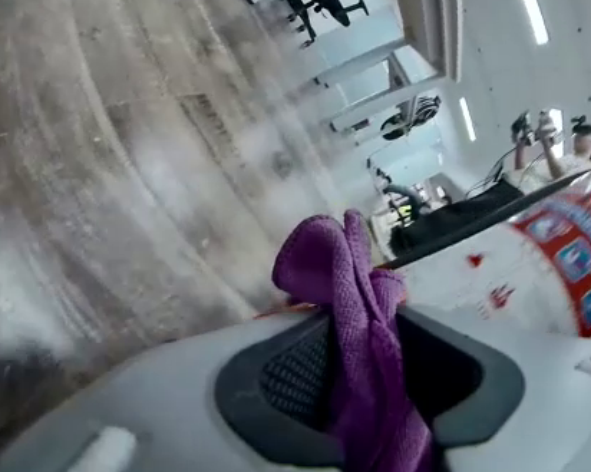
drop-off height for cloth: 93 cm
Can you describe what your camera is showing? A purple cloth is between the dark jaws of a gripper, with a white surface around it and a scuffed floor and a bright room in the background.
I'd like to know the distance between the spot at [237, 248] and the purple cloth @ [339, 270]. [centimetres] 14.0cm.
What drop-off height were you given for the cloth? 93 cm
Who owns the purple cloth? I can't tell who owns it from the photo.
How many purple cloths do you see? I see one purple cloth.
